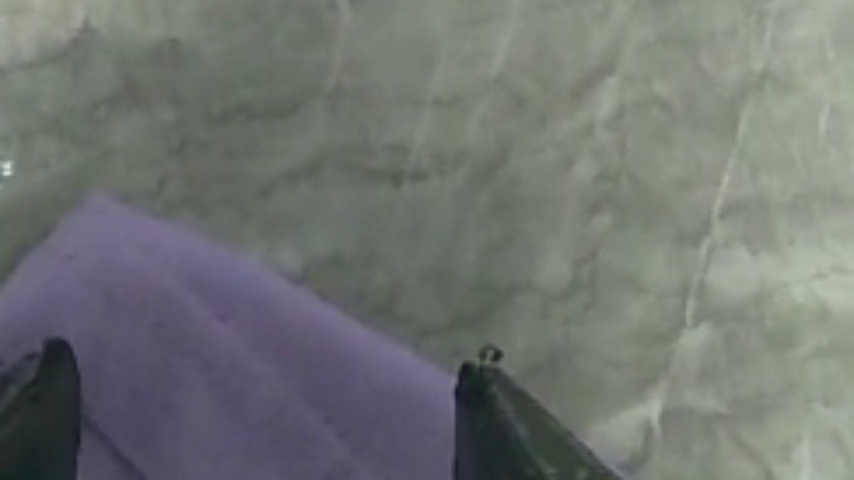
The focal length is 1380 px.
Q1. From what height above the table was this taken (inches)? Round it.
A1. The camera is at 6 inches.

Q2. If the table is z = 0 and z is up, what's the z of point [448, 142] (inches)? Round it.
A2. Its height is 0 inches.

